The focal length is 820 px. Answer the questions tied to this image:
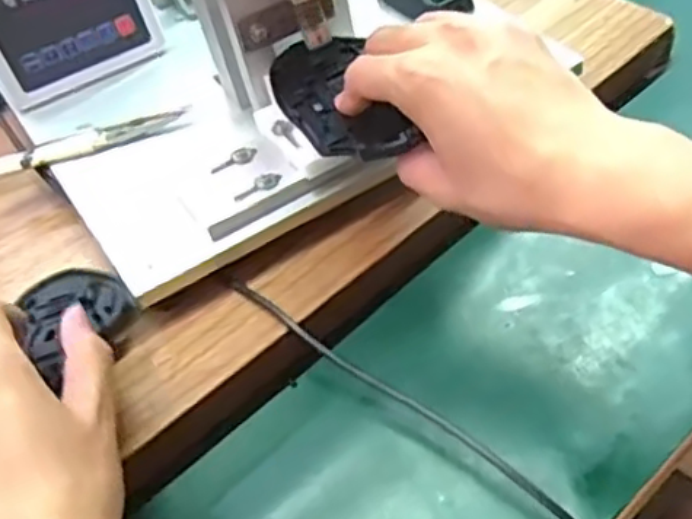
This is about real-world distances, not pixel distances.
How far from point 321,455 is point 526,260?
6.55 inches

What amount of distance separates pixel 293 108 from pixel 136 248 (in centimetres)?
11.2

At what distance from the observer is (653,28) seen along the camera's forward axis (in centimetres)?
55.9

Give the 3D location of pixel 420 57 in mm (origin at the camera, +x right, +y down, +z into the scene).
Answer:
(33, -85, 354)

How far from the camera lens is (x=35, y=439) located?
337 mm

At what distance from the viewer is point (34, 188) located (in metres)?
0.560

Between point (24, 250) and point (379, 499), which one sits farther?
point (24, 250)

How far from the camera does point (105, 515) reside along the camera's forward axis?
33.5cm

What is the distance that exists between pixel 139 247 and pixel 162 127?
0.104 meters

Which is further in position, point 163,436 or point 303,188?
point 303,188

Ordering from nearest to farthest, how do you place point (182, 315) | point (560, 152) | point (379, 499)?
point (560, 152), point (379, 499), point (182, 315)

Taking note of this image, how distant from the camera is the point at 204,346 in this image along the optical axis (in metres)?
0.432

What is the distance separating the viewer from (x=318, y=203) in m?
0.463

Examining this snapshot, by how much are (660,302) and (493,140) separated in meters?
0.164

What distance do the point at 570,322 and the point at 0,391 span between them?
0.905ft

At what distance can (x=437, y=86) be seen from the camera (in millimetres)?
347

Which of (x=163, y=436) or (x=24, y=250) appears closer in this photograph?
(x=163, y=436)

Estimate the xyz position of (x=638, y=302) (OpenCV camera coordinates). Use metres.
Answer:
(0.163, 0.024, 0.437)

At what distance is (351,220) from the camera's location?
458mm

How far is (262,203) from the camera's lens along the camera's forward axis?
0.455 meters

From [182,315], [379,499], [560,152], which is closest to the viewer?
[560,152]

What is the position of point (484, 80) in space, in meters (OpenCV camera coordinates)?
(0.059, -0.074, 0.344)

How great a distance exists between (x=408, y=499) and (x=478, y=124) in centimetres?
17.5
